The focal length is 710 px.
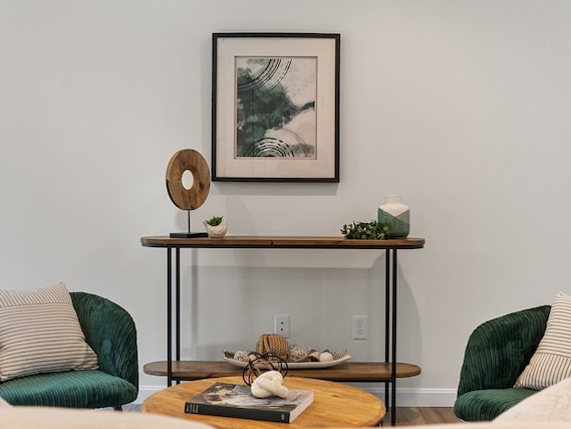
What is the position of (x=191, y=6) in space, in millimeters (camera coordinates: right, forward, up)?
(-490, 3692, 1080)

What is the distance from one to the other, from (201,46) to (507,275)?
1980 millimetres

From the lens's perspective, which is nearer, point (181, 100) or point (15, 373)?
point (15, 373)

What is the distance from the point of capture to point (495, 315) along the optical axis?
12.1 feet

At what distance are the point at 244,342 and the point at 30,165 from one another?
4.73ft

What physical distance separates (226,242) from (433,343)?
4.11 feet

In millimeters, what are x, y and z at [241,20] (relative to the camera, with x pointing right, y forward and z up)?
(-230, 3695, 1007)

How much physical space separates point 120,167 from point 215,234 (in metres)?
0.71

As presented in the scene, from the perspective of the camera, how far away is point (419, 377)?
372 centimetres

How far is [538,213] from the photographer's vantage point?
3.68 meters

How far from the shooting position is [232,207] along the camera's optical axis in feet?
12.1

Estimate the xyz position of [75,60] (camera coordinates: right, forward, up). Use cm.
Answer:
(-109, 369, 80)

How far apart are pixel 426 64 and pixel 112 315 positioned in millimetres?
2025

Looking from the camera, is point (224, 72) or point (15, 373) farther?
point (224, 72)

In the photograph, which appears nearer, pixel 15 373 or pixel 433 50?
pixel 15 373

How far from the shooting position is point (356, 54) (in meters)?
3.69

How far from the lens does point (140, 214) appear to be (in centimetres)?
369

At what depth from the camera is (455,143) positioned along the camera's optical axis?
145 inches

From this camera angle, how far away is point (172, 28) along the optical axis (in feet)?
12.1

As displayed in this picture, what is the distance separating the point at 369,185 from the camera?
369 centimetres

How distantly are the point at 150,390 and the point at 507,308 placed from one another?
1900 millimetres
